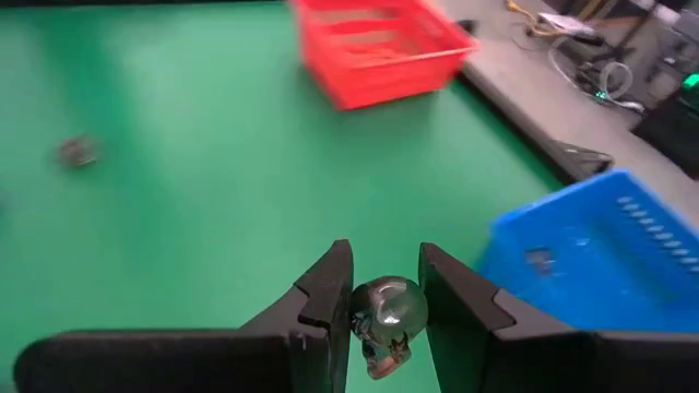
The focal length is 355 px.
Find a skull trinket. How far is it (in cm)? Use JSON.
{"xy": [385, 323], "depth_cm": 7.9}
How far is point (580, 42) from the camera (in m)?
2.441
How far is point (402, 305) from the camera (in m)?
0.081
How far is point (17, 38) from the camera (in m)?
0.295
